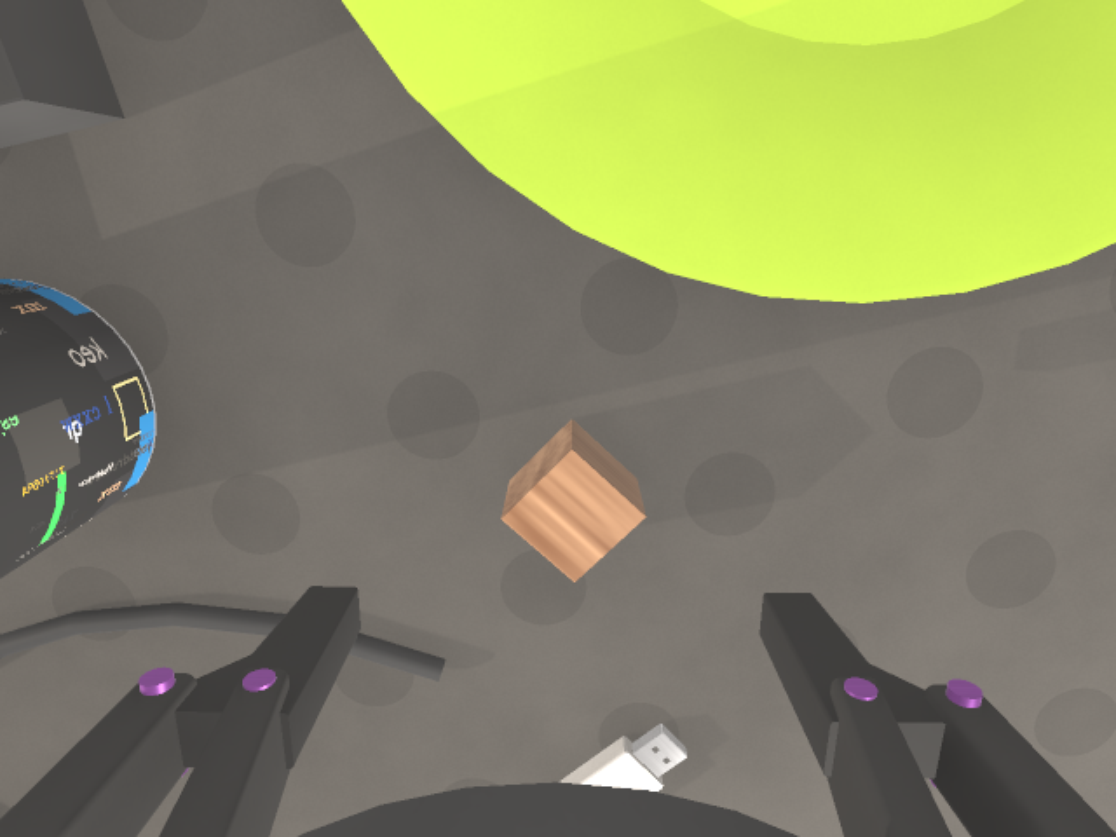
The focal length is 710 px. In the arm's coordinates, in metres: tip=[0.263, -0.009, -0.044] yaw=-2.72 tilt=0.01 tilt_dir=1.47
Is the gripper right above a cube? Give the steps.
Cube: at (572, 501)
Going straight down, the gripper lands at: (562, 525)
Offset right in the picture ~ 0.002 m
Offset up in the picture ~ 0.006 m
Picture right, in the arm's axes = (cos(yaw), sin(yaw)) = (cos(-2.72), sin(-2.72)) = (-0.912, -0.409)
Picture up, in the arm's axes = (-sin(yaw), cos(yaw)) = (0.409, -0.912)
Move = offset right * picture right + offset up * picture up = 0.002 * (-0.912, -0.409) + 0.006 * (0.409, -0.912) = (0.001, -0.006) m
Target = tip + move = (0.263, -0.009) + (0.001, -0.006) = (0.264, -0.015) m
Distance to move = sqrt(0.001**2 + (-0.006)**2) = 0.006 m
Lined up (within 0.02 m)? 0.006 < 0.02, so yes
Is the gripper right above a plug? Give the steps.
Plug: at (632, 762)
Going straight down, the gripper lands at: (562, 525)
Offset right in the picture ~ 0.021 m
Offset up in the picture ~ -0.087 m
Picture right, in the arm's axes = (cos(yaw), sin(yaw)) = (cos(-2.72), sin(-2.72)) = (-0.912, -0.409)
Picture up, in the arm's axes = (-sin(yaw), cos(yaw)) = (0.409, -0.912)
Move = offset right * picture right + offset up * picture up = 0.021 * (-0.912, -0.409) + (-0.087) * (0.409, -0.912) = (-0.055, 0.071) m
Target = tip + move = (0.263, -0.009) + (-0.055, 0.071) = (0.208, 0.062) m
Distance to move = sqrt((-0.055)**2 + 0.071**2) = 0.090 m
Lined up (within 0.02 m)? 0.090 >= 0.02, so no
